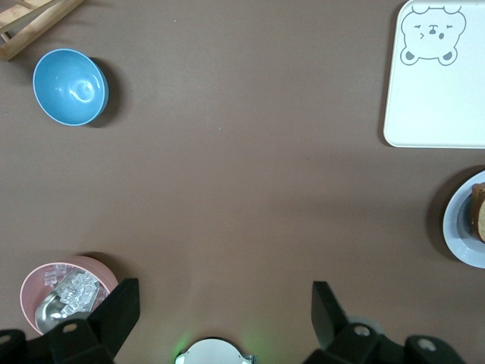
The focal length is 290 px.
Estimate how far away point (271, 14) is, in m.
0.540
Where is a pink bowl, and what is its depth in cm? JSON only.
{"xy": [34, 291], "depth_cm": 62.0}
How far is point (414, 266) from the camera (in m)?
0.647
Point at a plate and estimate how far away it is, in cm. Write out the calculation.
Position in the image: (467, 248)
Edges: (463, 183), (463, 262)
Span in the image = 262 - 183 = 79 px
True span ≈ 16.6 cm
Depth = focal length × true span / span in the image = 290 × 16.6 / 79 = 60.9 cm
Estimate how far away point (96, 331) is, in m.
0.112
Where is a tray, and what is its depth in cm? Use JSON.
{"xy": [435, 110], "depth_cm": 56.8}
